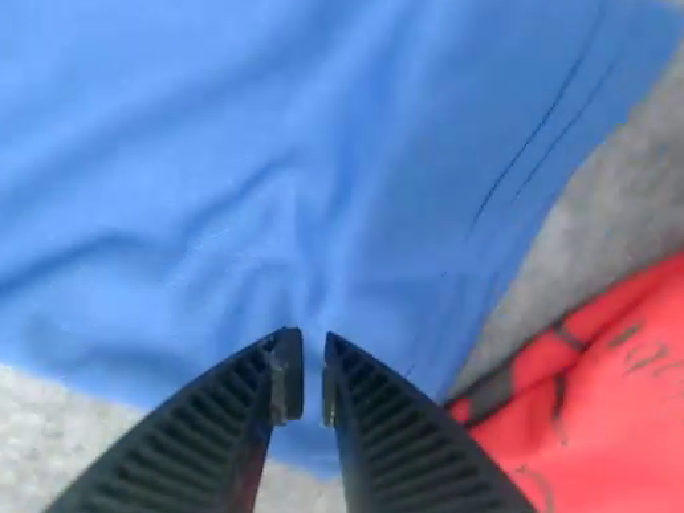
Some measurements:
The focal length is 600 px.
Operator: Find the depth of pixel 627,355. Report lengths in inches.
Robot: Depth: 6.5 inches.
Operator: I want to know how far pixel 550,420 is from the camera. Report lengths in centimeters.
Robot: Estimated at 17.5 centimeters.
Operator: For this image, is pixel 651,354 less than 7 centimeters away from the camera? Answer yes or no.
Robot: No
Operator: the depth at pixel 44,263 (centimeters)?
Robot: 18.3 centimeters.
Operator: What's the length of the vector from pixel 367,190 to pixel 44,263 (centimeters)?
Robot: Approximately 10.2 centimeters.
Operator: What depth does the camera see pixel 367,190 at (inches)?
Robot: I'd say 6.5 inches.
